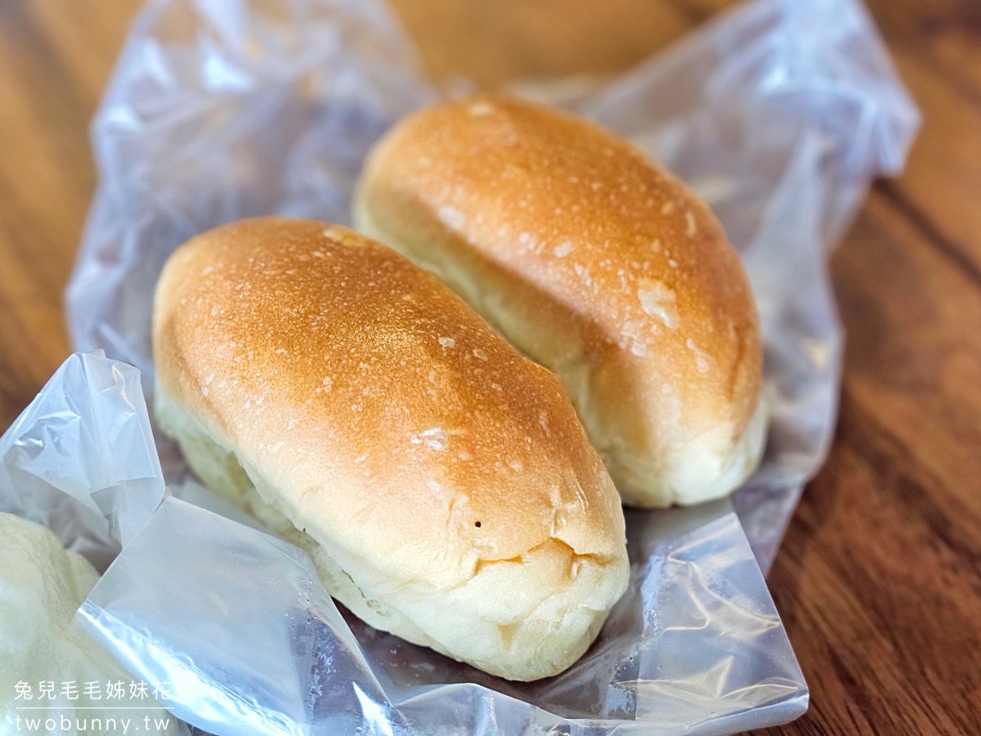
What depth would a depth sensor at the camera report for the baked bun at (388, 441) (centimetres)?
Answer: 24.1
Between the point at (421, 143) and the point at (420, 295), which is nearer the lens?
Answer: point at (420, 295)
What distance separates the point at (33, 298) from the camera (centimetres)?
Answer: 32.4
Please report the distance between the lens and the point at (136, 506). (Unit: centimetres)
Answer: 25.0
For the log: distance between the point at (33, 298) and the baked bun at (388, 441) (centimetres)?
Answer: 13.1
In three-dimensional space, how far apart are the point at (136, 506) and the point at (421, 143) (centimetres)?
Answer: 11.5
